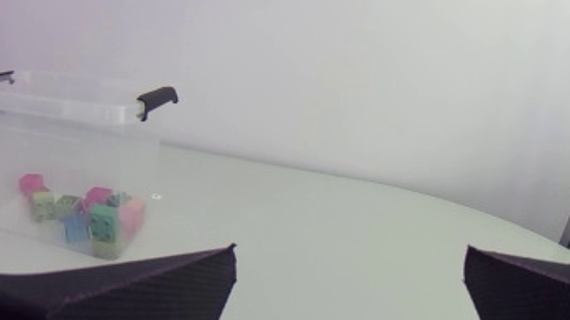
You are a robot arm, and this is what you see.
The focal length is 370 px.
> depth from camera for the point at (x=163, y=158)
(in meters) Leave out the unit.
0.745
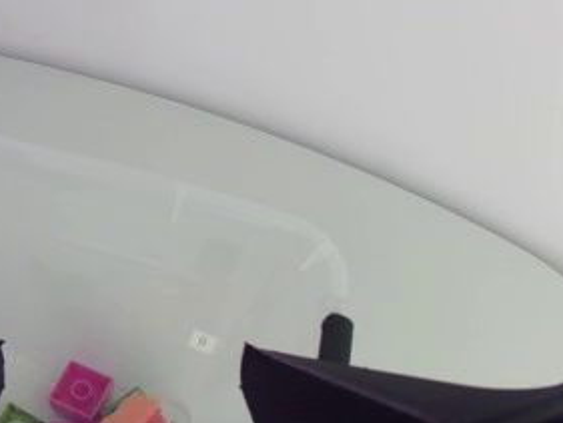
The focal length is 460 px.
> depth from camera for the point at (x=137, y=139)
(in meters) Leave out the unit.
0.450
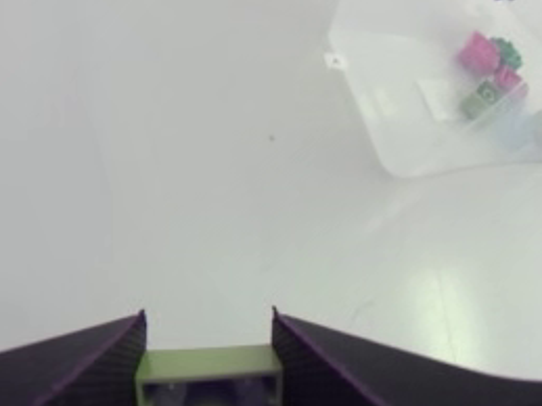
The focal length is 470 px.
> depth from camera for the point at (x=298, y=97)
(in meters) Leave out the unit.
0.327
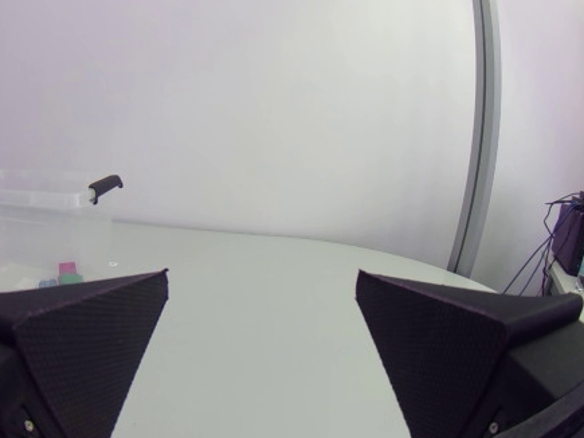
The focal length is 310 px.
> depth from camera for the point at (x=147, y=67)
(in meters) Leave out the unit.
0.656
